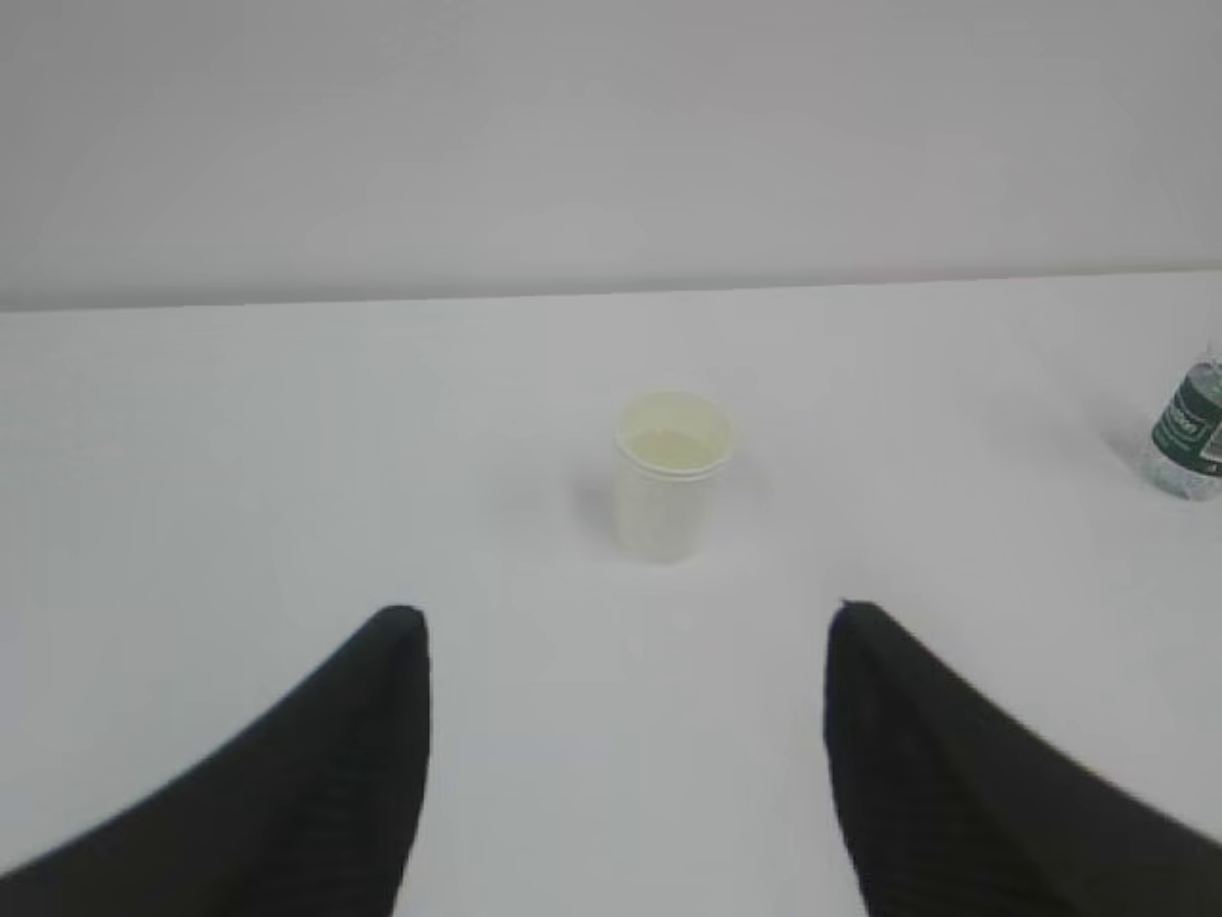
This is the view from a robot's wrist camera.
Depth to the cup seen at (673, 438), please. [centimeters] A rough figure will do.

55

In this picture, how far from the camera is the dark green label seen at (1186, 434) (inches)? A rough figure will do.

25

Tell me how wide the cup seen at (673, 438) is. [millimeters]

55

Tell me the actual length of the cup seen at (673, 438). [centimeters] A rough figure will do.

10

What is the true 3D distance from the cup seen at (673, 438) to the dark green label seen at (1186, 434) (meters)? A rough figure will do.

0.35

